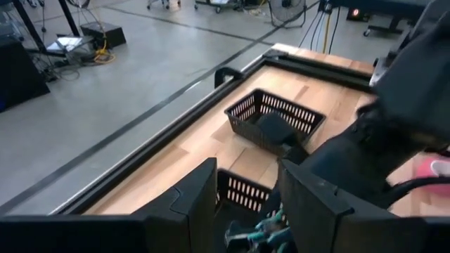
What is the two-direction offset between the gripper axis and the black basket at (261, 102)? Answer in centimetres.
right by 6.3, down by 5.9
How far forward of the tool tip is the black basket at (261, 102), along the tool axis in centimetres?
38.0
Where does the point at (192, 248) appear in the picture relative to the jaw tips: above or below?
below
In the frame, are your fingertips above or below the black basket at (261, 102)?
below
